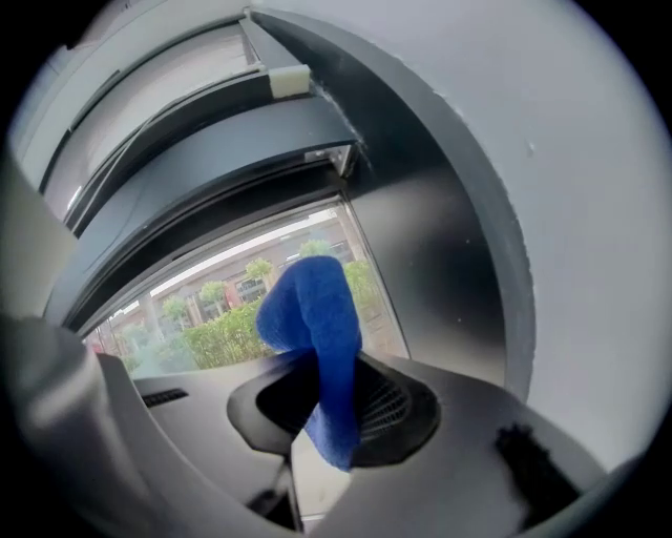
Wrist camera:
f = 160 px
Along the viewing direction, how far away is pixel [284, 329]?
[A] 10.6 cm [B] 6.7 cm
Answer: A
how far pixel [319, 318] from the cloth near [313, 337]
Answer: 1.2 cm
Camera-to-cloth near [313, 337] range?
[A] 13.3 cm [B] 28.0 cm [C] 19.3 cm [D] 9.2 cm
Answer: D
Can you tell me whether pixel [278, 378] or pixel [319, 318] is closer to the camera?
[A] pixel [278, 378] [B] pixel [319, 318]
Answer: A
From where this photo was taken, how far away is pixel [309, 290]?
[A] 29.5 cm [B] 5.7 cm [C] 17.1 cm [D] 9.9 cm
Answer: D
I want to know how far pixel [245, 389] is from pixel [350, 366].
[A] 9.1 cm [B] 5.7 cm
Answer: B
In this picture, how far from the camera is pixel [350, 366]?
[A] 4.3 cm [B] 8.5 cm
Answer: B
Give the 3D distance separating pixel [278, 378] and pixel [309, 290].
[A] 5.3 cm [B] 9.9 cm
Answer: A
